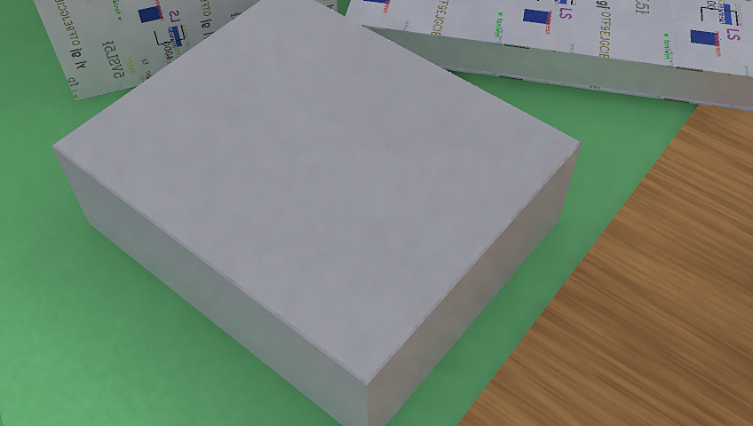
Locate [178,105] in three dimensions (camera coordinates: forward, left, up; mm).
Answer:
(298, 75, 41)

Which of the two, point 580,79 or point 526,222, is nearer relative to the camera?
point 526,222

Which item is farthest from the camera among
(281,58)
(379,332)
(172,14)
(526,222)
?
(172,14)

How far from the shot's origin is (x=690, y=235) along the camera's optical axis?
31.8 cm

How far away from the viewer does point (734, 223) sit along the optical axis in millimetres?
322

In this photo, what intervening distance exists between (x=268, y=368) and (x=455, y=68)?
174 millimetres

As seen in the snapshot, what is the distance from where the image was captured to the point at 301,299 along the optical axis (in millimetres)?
246

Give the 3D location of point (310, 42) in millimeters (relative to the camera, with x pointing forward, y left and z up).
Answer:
(320, 27, 69)

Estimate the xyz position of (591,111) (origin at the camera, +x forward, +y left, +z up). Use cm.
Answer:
(36.4, -9.9, 4.7)

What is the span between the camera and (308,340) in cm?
23.8

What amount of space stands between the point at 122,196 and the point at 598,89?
221 millimetres

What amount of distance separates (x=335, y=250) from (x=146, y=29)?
16.0 cm

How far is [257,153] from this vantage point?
11.14 inches

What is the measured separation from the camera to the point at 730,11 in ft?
1.22

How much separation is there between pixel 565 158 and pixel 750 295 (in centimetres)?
9.3

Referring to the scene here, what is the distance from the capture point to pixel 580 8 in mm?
374

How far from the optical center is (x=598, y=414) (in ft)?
0.89

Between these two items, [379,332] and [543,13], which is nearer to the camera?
[379,332]

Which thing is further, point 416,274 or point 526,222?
point 526,222

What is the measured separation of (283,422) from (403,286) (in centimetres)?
6.8

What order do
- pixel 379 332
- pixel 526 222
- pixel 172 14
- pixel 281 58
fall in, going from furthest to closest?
pixel 172 14 → pixel 281 58 → pixel 526 222 → pixel 379 332

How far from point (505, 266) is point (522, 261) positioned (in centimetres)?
2.1

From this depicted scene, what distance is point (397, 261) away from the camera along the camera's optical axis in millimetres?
254
